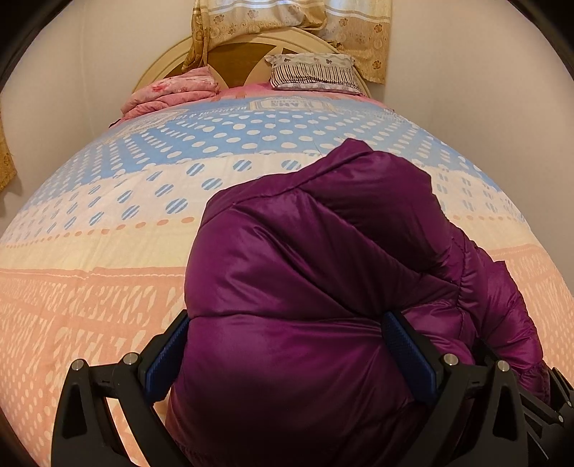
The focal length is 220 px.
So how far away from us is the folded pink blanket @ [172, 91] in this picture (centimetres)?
84.7

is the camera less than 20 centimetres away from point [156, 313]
Yes

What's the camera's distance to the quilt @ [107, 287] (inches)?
6.2

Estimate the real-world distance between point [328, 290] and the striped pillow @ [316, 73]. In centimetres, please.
144.1

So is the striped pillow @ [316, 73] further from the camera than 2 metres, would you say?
No

